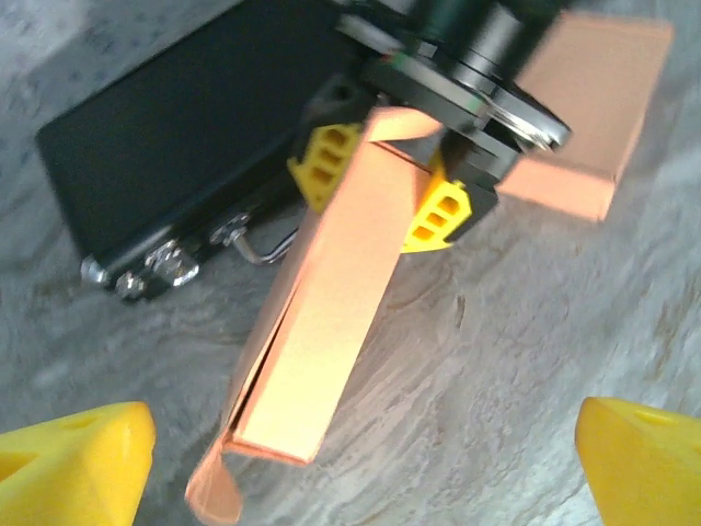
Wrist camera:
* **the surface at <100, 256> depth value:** 30 centimetres.
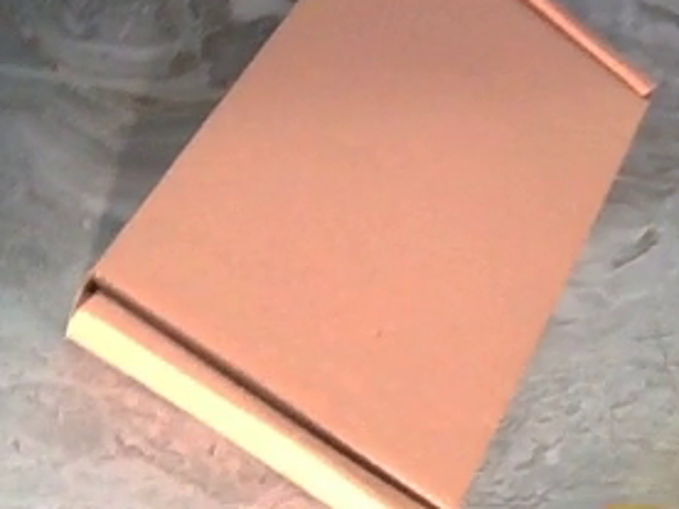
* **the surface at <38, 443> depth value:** 25 centimetres.
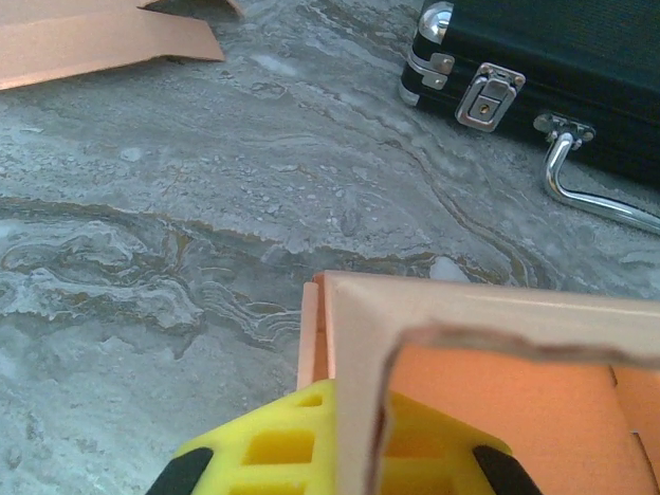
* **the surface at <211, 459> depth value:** 6 centimetres.
